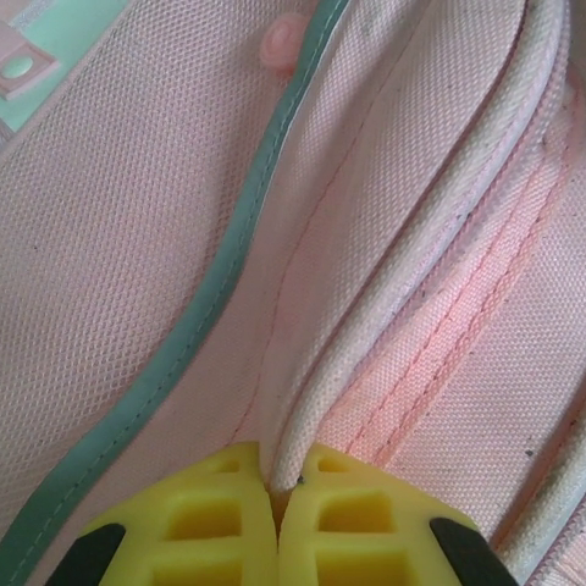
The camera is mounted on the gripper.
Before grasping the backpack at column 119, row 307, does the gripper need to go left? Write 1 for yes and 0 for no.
1
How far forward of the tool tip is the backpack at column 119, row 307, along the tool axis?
1.3 inches
